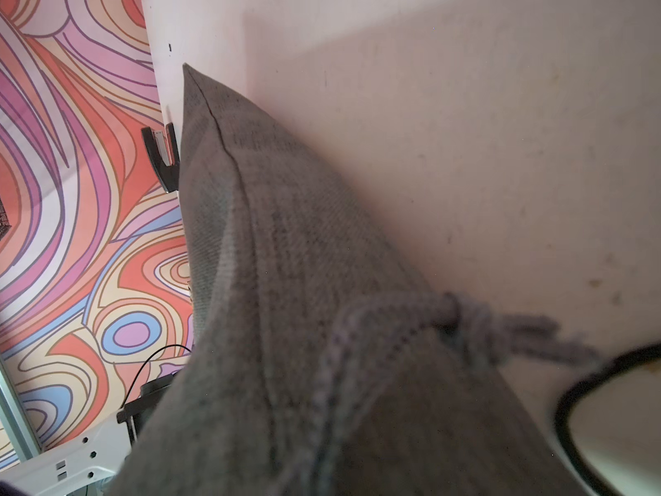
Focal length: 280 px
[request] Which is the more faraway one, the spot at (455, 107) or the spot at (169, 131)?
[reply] The spot at (169, 131)
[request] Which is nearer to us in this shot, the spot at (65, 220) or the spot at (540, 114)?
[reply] The spot at (540, 114)
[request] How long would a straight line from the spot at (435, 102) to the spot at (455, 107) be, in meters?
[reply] 0.007 meters
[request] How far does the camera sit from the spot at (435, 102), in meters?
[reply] 0.097 meters
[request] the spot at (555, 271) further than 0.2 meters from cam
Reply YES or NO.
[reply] NO
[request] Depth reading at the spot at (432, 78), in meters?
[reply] 0.096 meters
